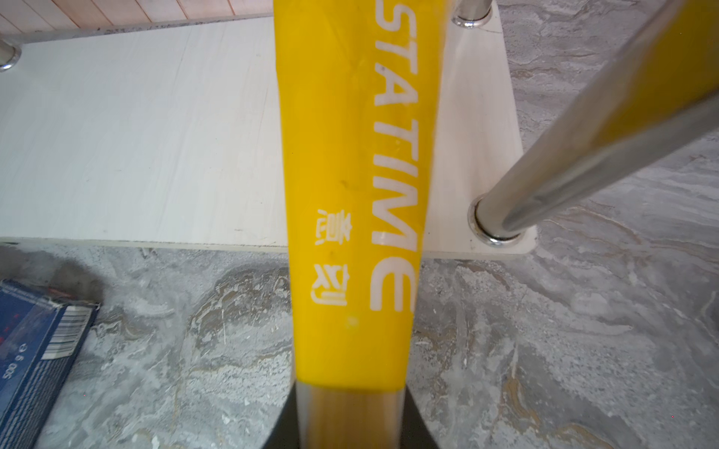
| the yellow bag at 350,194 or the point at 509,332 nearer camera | The yellow bag at 350,194 |
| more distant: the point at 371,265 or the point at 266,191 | The point at 266,191 |
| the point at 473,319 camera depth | 0.194 metres |
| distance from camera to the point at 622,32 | 0.250 metres |
